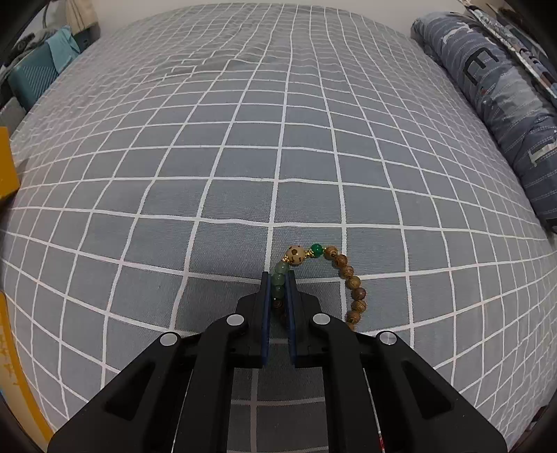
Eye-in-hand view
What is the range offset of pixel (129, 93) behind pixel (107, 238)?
0.102 m

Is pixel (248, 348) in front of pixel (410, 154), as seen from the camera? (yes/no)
yes

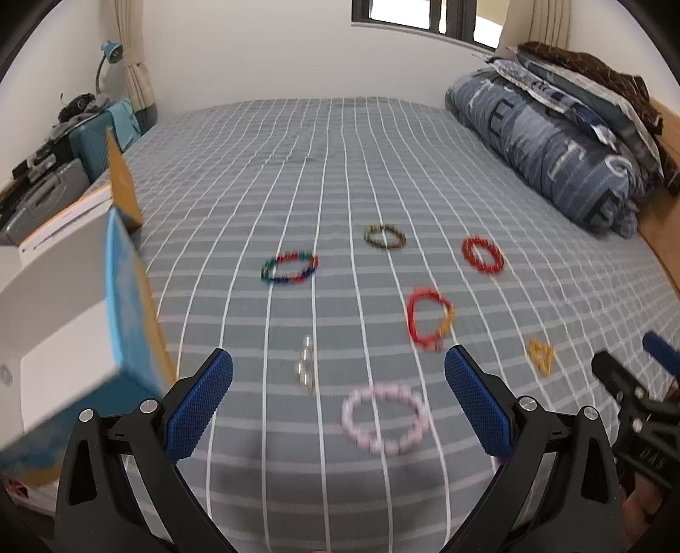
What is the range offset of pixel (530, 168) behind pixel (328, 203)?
0.135 m

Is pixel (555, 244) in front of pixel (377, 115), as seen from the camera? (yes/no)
yes

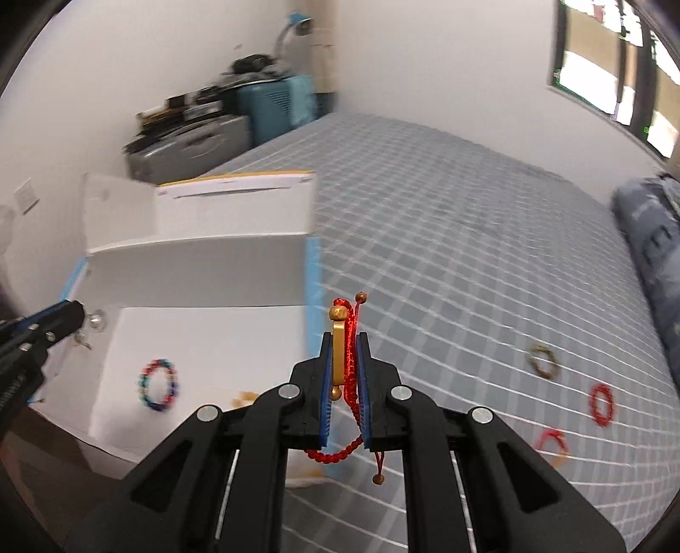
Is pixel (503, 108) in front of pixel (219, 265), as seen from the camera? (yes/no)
no

